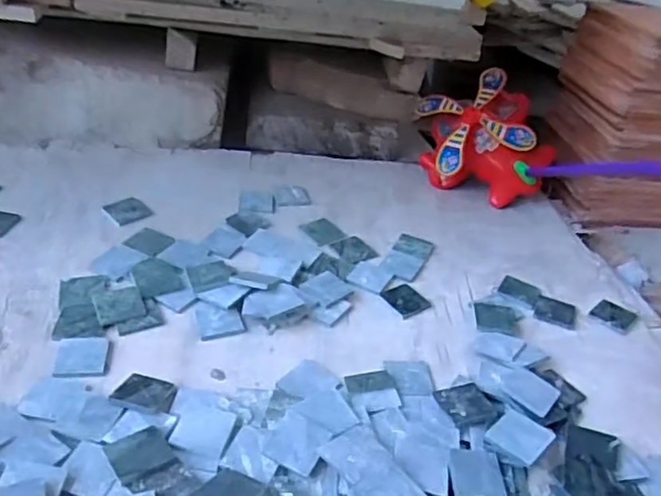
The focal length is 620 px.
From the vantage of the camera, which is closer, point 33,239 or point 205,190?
point 33,239

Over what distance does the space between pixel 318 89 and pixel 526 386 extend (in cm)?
70.6

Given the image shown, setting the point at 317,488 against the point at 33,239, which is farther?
the point at 33,239

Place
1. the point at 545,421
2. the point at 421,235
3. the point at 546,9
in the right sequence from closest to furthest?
1. the point at 545,421
2. the point at 421,235
3. the point at 546,9

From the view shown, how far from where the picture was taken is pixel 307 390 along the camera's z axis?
64.6cm

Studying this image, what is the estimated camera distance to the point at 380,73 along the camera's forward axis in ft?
3.631

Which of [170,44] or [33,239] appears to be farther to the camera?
[170,44]

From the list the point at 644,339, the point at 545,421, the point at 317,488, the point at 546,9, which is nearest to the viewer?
the point at 317,488

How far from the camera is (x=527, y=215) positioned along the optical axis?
99.4cm

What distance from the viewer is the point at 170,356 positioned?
67.9 cm

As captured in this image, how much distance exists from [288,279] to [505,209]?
1.366 ft

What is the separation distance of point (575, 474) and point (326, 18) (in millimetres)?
712

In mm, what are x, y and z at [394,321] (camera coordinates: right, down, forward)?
(77, 89, 747)

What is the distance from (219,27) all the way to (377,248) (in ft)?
1.504

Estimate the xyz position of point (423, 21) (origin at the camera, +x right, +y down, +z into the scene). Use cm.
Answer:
(12.2, -29.8, 81.3)

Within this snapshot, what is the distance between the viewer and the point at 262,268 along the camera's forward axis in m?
0.808

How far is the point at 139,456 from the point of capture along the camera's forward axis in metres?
0.555

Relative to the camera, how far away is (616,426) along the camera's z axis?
645 millimetres

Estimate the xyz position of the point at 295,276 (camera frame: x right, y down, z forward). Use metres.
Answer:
(-0.044, 0.036, 0.796)

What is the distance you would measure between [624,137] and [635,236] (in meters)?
0.172

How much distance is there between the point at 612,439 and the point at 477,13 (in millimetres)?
640

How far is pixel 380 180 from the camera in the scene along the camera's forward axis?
3.425 feet

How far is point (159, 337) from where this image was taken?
2.297 feet
